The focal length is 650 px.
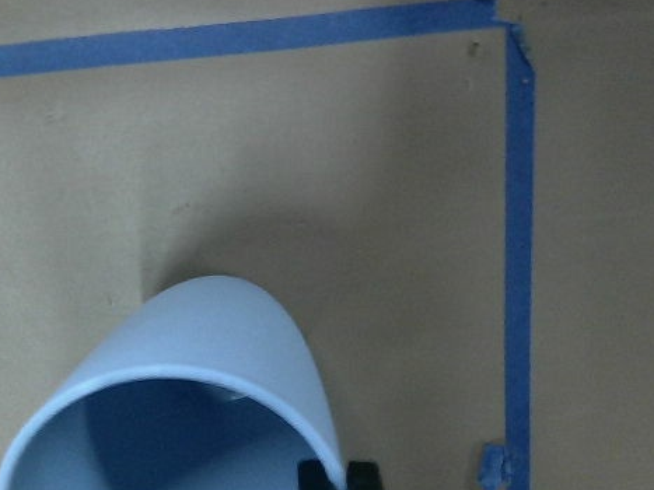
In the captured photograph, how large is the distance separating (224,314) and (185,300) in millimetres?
18

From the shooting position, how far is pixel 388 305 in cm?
24.1

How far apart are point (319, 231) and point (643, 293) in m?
0.123

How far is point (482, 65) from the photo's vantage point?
0.721ft

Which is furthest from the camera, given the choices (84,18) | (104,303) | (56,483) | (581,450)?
(581,450)

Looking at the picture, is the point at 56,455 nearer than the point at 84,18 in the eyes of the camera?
Yes

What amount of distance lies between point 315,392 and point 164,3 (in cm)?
13.2

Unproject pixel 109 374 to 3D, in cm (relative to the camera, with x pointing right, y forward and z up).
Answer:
(-4.9, 14.2, -2.9)

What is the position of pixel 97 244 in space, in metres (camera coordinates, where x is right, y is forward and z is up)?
(-0.082, 0.228, 0.000)

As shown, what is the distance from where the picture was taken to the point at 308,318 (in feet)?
0.788

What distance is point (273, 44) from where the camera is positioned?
0.214 m

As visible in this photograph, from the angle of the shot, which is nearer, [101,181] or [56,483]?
[56,483]

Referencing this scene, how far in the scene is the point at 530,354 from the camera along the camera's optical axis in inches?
9.82

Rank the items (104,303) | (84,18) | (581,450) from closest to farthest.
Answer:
(84,18) < (104,303) < (581,450)

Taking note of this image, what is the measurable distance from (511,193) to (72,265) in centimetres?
15.9

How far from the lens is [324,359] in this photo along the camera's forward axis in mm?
245

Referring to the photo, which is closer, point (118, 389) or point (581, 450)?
point (118, 389)

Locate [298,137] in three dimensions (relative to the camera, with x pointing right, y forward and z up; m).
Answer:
(-0.010, 0.223, 0.037)

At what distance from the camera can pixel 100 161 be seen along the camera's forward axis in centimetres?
22.1

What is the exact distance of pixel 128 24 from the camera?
21.0 cm

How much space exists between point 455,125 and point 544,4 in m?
0.047

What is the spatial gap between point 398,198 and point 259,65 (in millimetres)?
66

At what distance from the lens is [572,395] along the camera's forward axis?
10.04 inches
